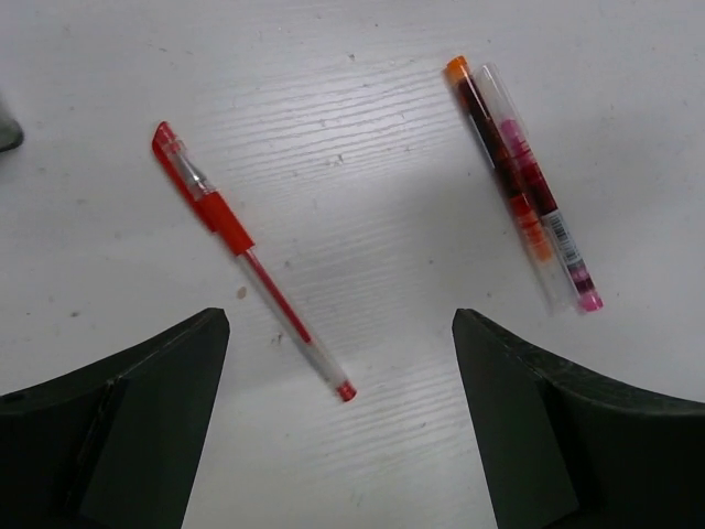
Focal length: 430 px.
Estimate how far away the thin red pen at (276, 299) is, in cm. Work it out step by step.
Actual span ~ 15.1 cm
Edge pixels: (154, 132), (350, 399)
Apparent span = sqrt((350 - 154)**2 + (399 - 132)**2) = 331 px
Distance from the camera = focal length * actual span / apparent span = 430 * 15.1 / 331 = 19.6 cm
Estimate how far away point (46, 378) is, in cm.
18.1
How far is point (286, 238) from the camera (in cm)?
20.2
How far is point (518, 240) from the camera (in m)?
0.23
